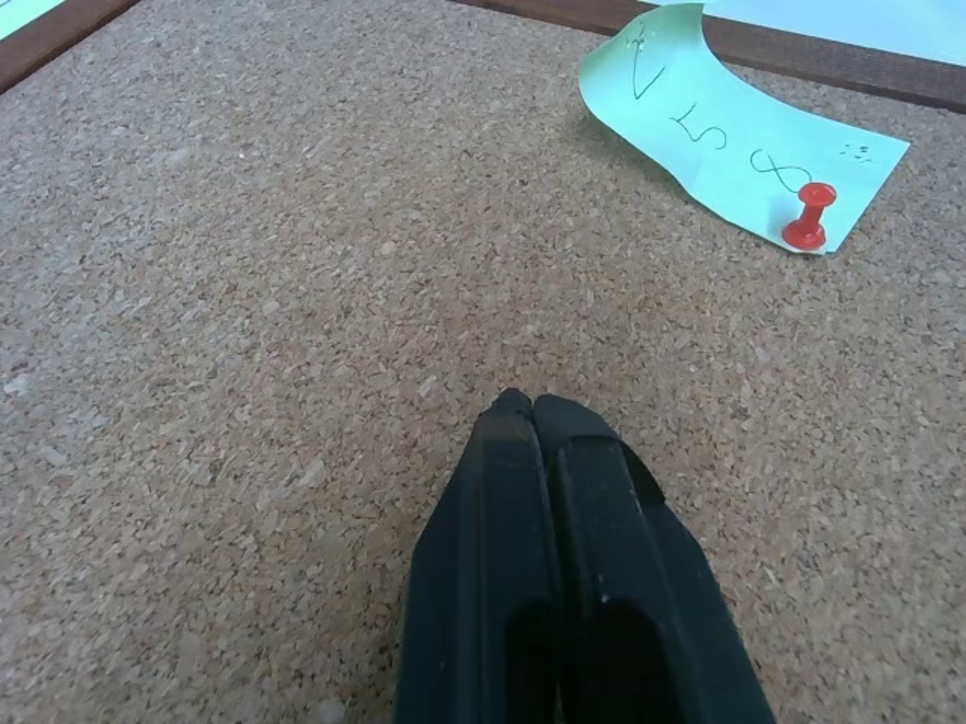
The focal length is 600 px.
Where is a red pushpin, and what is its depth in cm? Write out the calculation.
Pixel: (814, 219)
Edges: (799, 249), (822, 182)
Apparent size = √((822 - 799)² + (249 - 182)²) = 71 px
Physical size ≈ 1.4 cm
Distance = focal length · physical size / apparent size = 600 · 1.4 / 71 = 11.8 cm
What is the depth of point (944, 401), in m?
0.107
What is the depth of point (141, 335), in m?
0.116
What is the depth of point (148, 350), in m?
0.114
